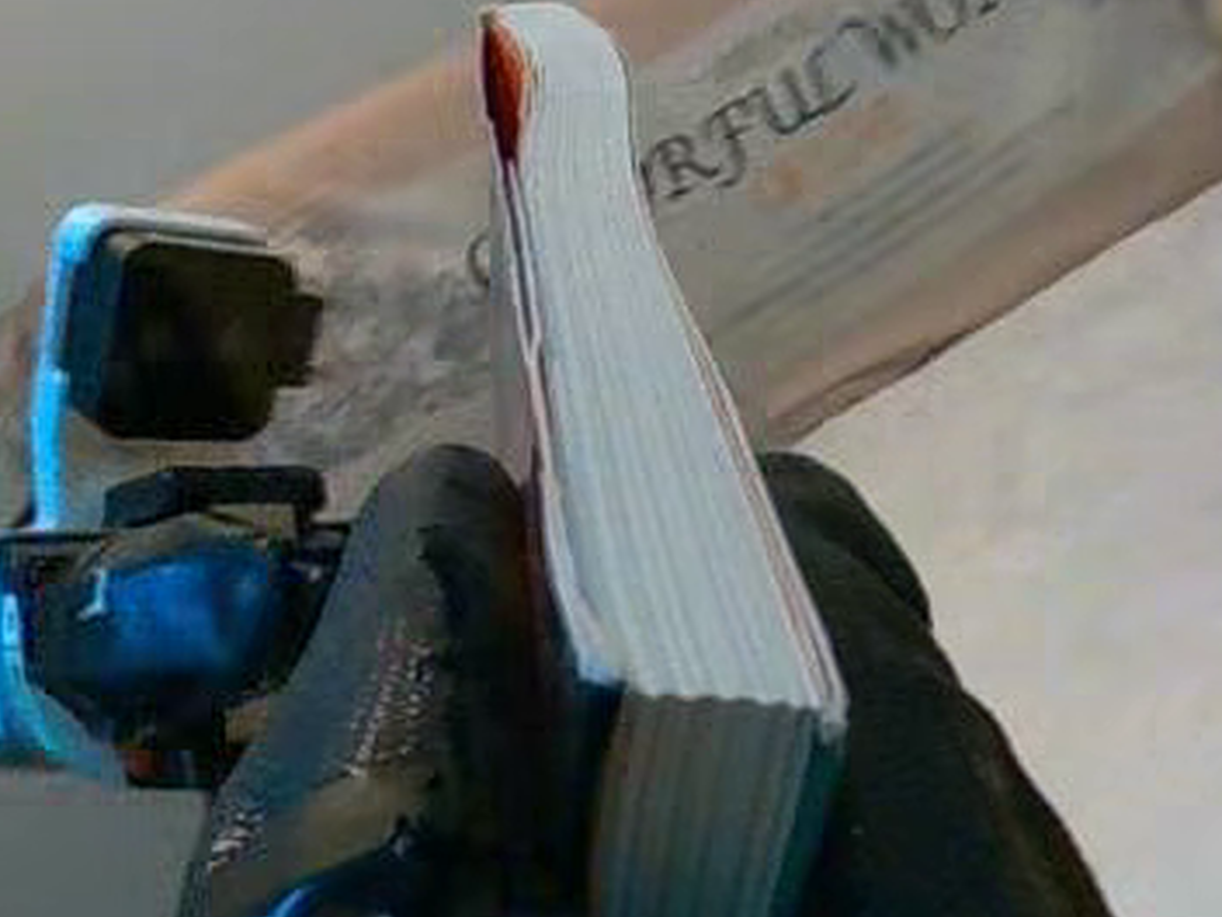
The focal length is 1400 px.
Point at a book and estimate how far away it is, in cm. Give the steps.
Pixel: (685, 623)
Edges: (554, 630), (814, 614)
Apparent size = √((814 − 554)² + (630 − 614)²) = 260 px
Actual size ≈ 1.2 cm
Distance from the camera = focal length × actual size ÷ apparent size = 1400 × 1.2 ÷ 260 = 6.5 cm
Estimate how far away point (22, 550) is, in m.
0.28
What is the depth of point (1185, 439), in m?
0.83
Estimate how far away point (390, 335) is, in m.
1.24
